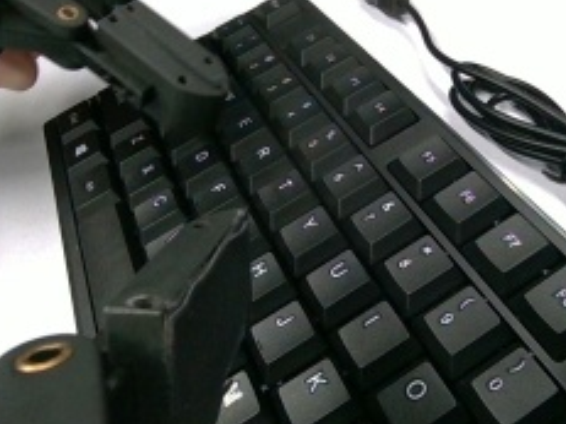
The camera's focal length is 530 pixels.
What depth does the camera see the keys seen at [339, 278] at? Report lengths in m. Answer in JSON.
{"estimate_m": 0.139}
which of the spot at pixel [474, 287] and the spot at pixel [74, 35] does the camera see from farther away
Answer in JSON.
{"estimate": "spot at pixel [74, 35]"}
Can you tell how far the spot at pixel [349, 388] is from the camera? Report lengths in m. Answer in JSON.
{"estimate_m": 0.124}
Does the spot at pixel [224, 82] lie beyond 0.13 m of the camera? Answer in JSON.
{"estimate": true}
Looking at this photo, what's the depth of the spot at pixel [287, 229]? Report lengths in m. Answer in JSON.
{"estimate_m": 0.155}
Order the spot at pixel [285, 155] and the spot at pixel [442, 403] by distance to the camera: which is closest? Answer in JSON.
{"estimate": "spot at pixel [442, 403]"}
